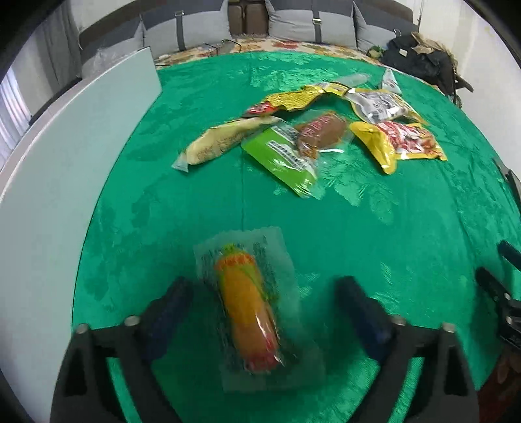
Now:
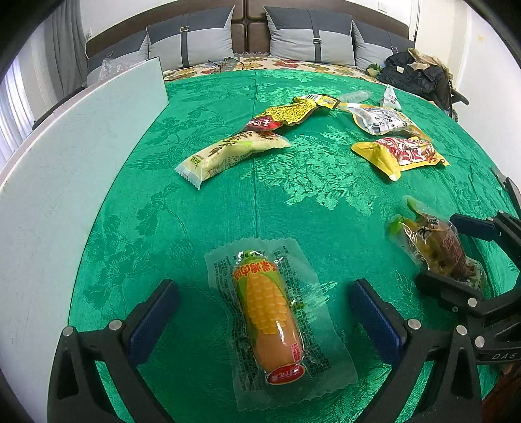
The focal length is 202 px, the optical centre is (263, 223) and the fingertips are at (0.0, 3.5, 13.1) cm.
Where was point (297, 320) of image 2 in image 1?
[272, 312]
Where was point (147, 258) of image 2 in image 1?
[140, 250]
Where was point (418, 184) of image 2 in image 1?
[414, 173]
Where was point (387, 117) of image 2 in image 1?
[385, 103]
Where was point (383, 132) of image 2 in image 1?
[382, 120]
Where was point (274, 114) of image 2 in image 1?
[274, 100]
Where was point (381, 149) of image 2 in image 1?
[380, 135]
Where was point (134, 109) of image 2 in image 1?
[126, 101]
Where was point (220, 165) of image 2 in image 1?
[210, 154]
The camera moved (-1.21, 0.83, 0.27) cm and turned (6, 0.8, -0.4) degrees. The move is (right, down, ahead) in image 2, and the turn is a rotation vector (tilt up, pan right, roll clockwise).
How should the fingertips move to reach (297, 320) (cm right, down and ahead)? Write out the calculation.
Same point in image 1: (272, 312)
Lens distortion: too large to triangulate
Depth by eye ≈ 10.1 cm
Right of the camera ≈ 1.9 cm
Down from the camera ≈ 5.4 cm
From the fingertips = (right, down, depth) - fingertips = (1.9, 5.4, 10.1) - (0.0, 3.5, 13.1) = (1.9, 1.9, -3.0) cm
Is that point where the fingertips would close? maybe
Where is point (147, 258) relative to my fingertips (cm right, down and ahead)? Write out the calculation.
Same point in image 1: (140, 250)
Lens distortion: too large to triangulate
Depth by eye ≈ 12.2 cm
Right of the camera ≈ -8.1 cm
Down from the camera ≈ 2.4 cm
From the fingertips = (right, down, depth) - fingertips = (-8.1, 2.4, 12.2) - (0.0, 3.5, 13.1) = (-8.1, -1.1, -0.9) cm
Is that point where the fingertips would close? no
